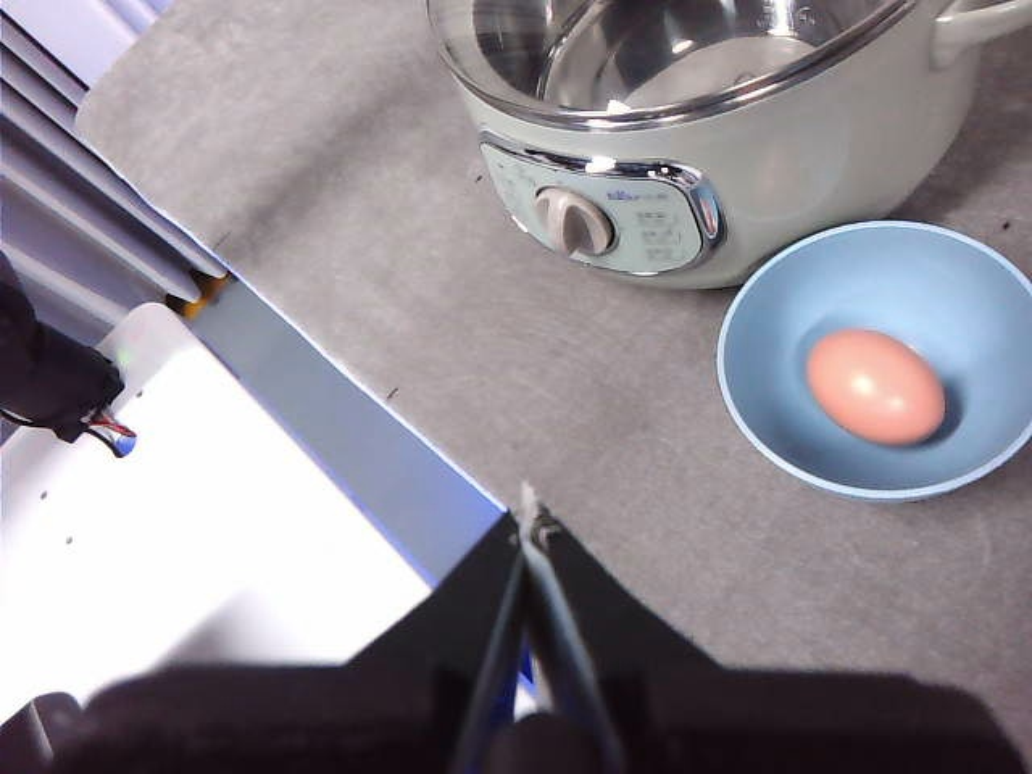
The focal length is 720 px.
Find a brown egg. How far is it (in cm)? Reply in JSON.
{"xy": [868, 379], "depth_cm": 30.2}
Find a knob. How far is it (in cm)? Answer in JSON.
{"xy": [578, 226], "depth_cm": 32.3}
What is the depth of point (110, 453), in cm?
48.7
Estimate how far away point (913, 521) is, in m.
0.307
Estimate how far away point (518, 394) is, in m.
0.402
